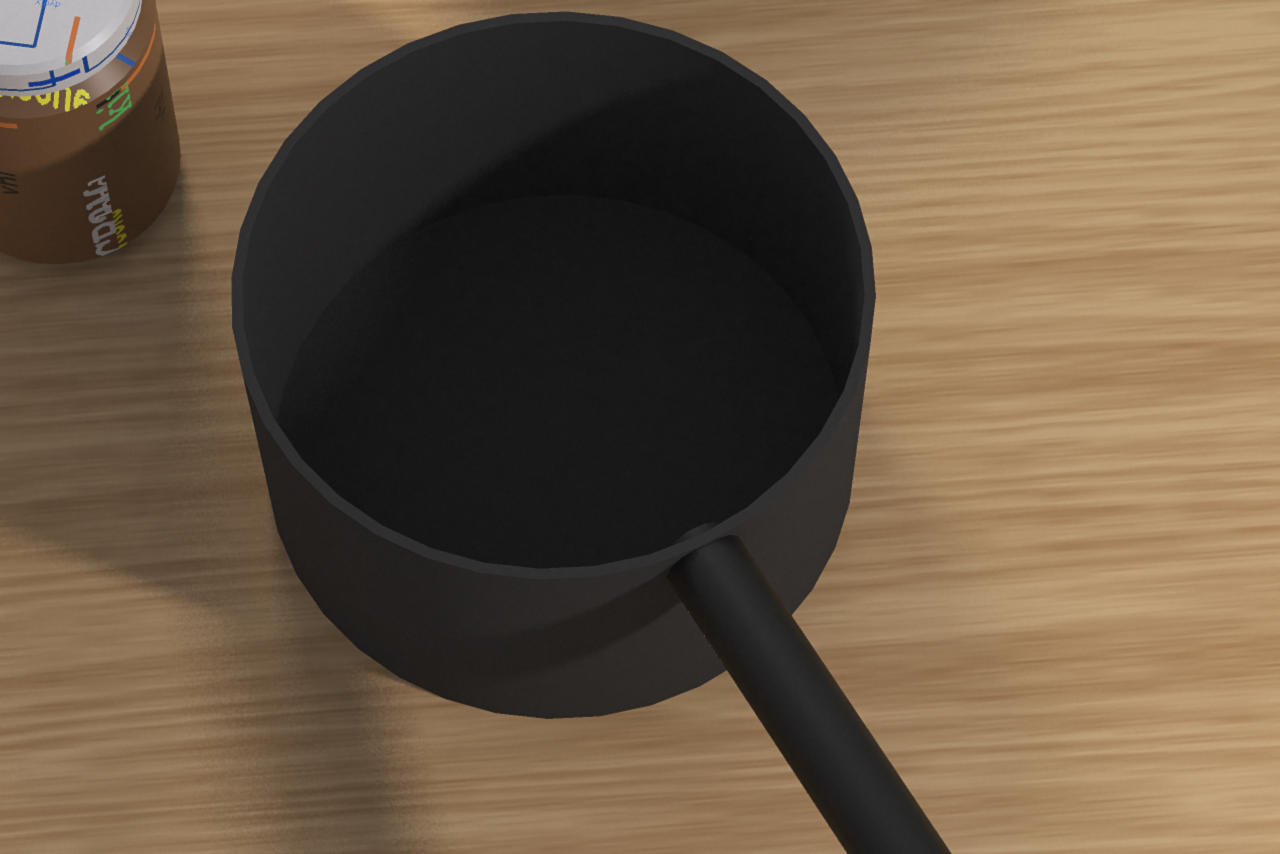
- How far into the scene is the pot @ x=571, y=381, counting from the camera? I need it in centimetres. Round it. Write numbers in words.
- One hundred forty-three centimetres.
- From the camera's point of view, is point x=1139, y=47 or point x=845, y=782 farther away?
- Point x=1139, y=47.
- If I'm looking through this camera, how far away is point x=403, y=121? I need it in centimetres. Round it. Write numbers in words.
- One hundred forty centimetres.
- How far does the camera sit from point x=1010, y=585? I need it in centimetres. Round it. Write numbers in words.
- One hundred forty-one centimetres.
